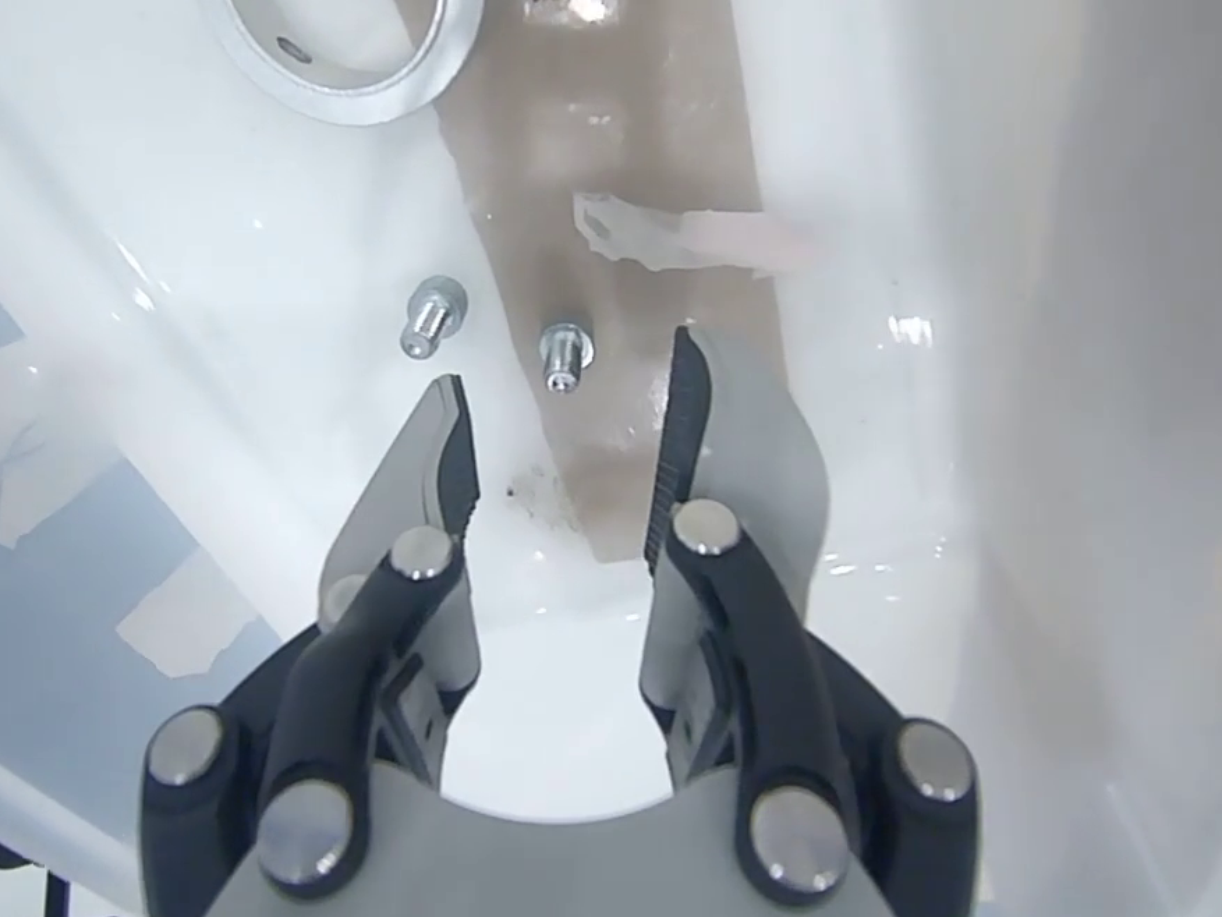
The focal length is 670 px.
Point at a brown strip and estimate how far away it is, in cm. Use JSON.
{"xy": [608, 95], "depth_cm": 12.8}
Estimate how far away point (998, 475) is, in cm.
16.7
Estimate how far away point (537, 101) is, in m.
0.129
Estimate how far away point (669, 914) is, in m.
0.054
